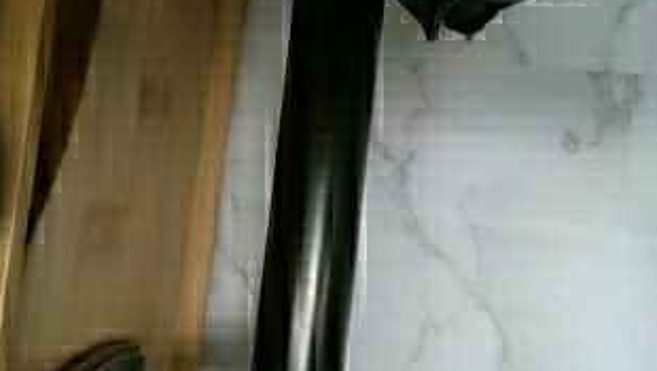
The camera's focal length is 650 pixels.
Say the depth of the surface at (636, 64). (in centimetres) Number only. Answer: 22.4
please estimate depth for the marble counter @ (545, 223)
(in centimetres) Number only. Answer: 22.7
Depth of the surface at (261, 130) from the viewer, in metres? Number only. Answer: 0.241
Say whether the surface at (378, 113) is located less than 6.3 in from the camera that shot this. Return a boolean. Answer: False
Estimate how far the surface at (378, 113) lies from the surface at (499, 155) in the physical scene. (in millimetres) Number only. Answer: 45
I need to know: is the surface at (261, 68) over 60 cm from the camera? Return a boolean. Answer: False
